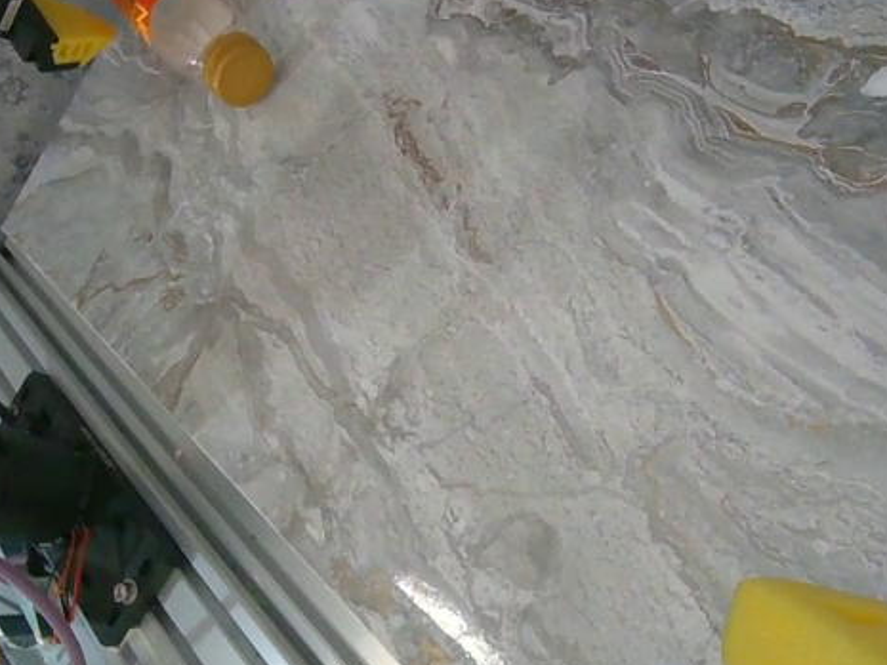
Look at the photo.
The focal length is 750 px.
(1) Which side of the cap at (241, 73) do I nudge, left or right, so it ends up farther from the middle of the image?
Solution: Right.
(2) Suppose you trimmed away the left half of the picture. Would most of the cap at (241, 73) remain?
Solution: No.
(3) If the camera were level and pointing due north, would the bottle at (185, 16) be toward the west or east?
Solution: West.
